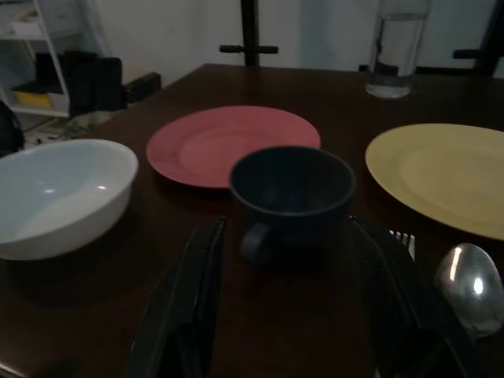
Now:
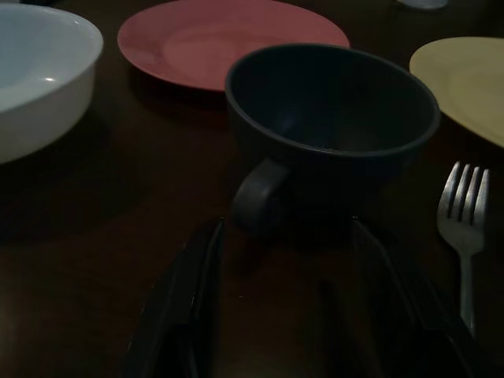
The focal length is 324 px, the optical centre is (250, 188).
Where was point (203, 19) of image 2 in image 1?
[210, 128]
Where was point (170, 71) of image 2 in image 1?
[185, 174]
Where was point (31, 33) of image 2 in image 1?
[90, 161]
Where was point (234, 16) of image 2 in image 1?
[234, 123]
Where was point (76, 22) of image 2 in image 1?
[120, 152]
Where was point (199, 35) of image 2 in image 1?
[208, 141]
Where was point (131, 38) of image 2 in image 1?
[156, 152]
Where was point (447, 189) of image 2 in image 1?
hidden
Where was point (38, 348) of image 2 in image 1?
out of view
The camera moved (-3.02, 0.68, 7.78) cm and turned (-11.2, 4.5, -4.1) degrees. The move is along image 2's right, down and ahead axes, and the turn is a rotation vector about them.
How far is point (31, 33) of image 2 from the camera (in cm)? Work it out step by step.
Match in image 1: (90, 161)
Lens distortion: small
With the camera's turn undone = (90, 161) rotated by (11.2, -4.5, 4.1) degrees = (54, 79)
Disparity in y = 79 - 33 = 46 px
Pixels from centre = 79 - 188 = -109 px
Depth = (focal length * move down - pixels from centre * move ahead) / disparity = (324 * 0.68 - (-109) * 7.78) / 46 = (220.32 - (-848.02)) / 46 = 1068.34 / 46 = 23.2 cm
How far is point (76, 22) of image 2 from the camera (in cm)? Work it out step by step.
Match in image 1: (120, 152)
Lens distortion: small
With the camera's turn undone = (120, 152) rotated by (11.2, -4.5, 4.1) degrees = (88, 72)
Disparity in y = 72 - 22 = 50 px
Pixels from centre = 72 - 188 = -116 px
Depth = (focal length * move down - pixels from centre * move ahead) / disparity = (324 * 0.68 - (-116) * 7.78) / 50 = (220.32 - (-902.48)) / 50 = 1122.8 / 50 = 22.5 cm
